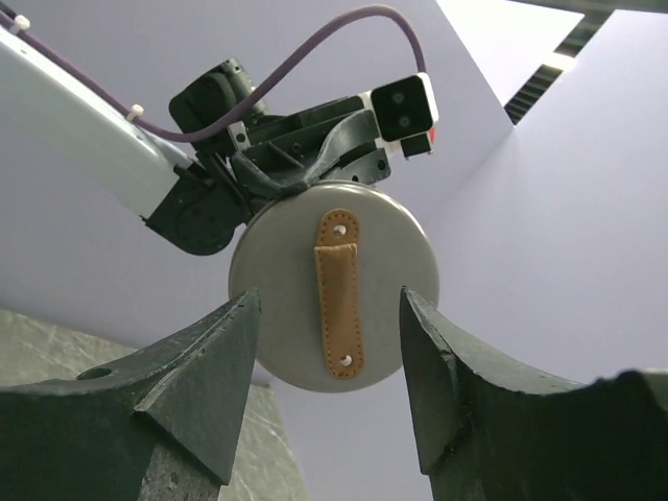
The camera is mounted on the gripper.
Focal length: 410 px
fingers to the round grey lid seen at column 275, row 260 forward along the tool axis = 4 centimetres
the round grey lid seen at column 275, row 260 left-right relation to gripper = left
